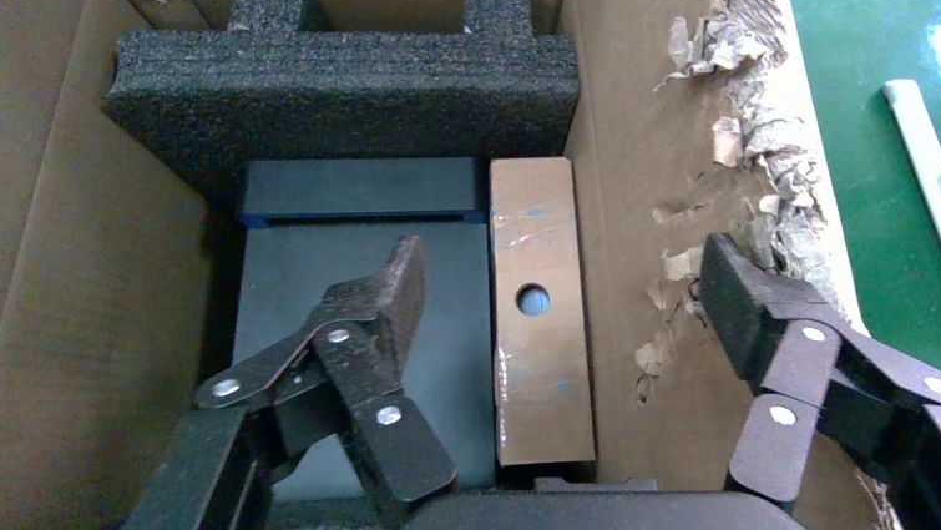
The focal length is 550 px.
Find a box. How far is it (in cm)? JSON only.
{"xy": [544, 368], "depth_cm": 31.3}
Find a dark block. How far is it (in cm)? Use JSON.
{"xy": [349, 94], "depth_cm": 31.5}
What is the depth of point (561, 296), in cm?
32.4
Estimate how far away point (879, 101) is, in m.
1.202
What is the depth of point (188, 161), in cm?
37.4
